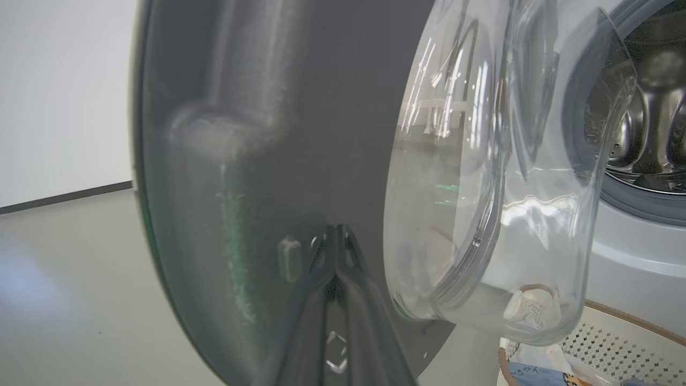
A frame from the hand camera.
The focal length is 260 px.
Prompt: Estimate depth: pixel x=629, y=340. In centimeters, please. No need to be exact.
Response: That's 42 centimeters.

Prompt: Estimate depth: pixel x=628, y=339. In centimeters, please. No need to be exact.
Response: That's 42 centimeters.

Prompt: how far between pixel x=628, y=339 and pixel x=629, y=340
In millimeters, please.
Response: Looks like 2 millimeters.

